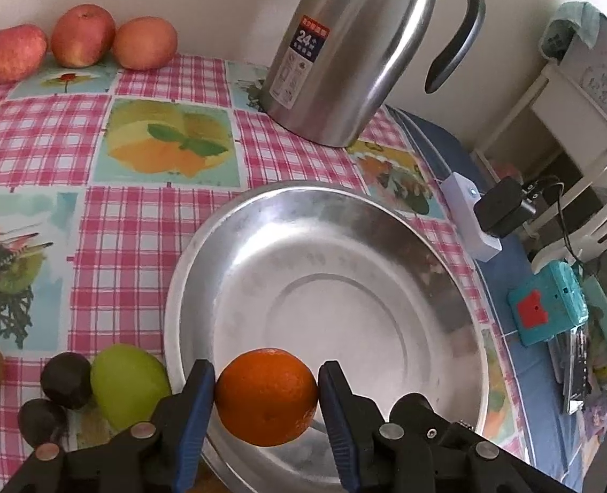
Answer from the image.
Q1. how far away is the spot at <236, 490> from the empty steel basin seen at <346, 307>
No need to be exact.
A1. Somewhere around 15 cm.

Q2. Camera-wise, the steel thermos jug seen at <365, 35> or the spot at <236, 490>, which is closer?
A2. That's the spot at <236, 490>.

Q3. What distance separates the empty steel basin seen at <346, 307> from the camera? No need to be exact.
A3. It's 23 cm away.

Q4. what depth is the spot at <144, 328> at
No need to be exact.
A4. Around 16 cm.

Q5. distance from camera to the spot at <330, 37>? No need to be exact.
A5. The depth is 25 cm.

Q6. From where the camera stands, is the spot at <279, 366> or the spot at <400, 407> closer?
A6. The spot at <279, 366> is in front.

